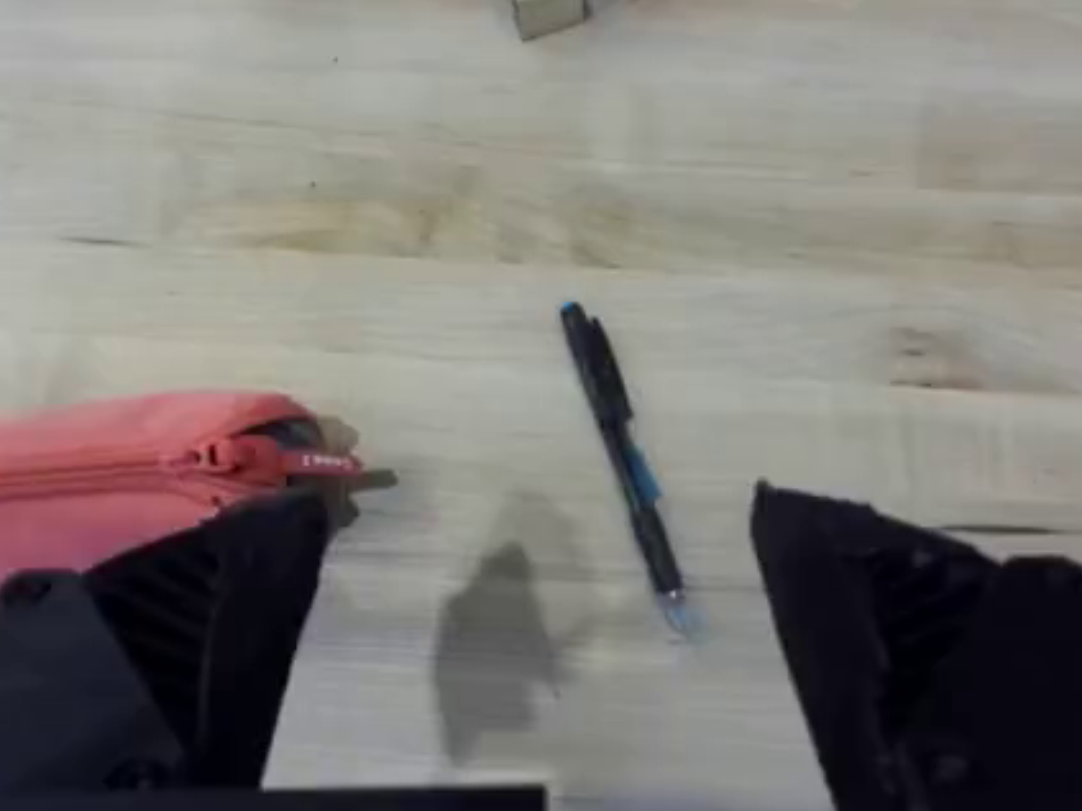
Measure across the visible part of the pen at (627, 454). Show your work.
Physical size ≈ 14.4 cm
Edge pixels: (574, 302), (690, 631)
Size in pixels = √((690 - 574)² + (631 - 302)²) = 349 px
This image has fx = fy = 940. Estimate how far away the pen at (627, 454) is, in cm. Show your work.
Distance from the camera = focal length · physical size / size in pixels = 940 · 14.4 / 349 = 38.8 cm
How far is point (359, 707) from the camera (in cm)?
37.5
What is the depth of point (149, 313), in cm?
41.5
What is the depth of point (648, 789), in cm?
36.3
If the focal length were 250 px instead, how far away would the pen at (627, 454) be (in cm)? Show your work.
Distance from the camera = focal length · physical size / size in pixels = 250 · 14.4 / 349 = 10.3 cm
